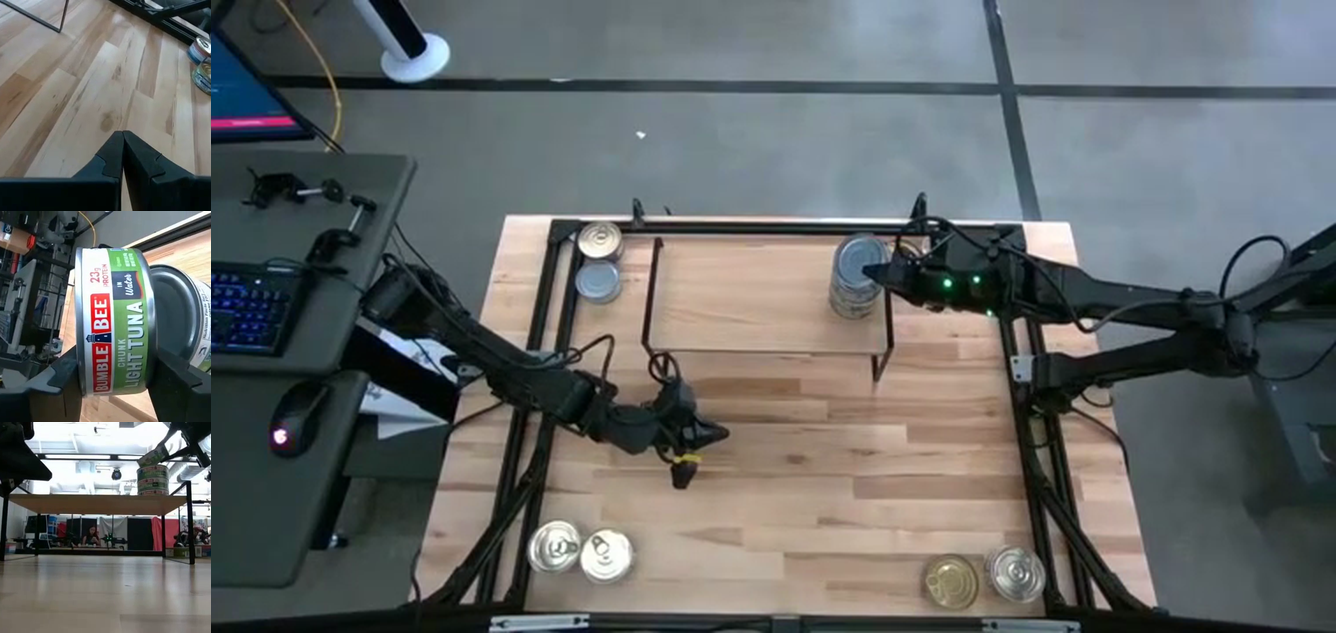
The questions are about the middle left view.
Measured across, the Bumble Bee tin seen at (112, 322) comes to 0.032 meters.
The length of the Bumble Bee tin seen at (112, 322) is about 0.070 meters.
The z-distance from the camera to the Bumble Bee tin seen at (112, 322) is 0.076 meters.
